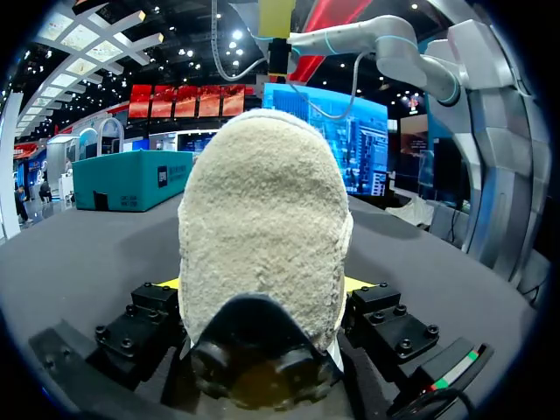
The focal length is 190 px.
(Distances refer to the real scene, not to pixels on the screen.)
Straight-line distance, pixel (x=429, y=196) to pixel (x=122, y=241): 2.6 m.
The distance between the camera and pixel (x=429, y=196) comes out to 1.7 m.
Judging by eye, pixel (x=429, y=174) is 1.6 m from the camera.
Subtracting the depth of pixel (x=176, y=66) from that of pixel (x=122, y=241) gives -3.3 m.
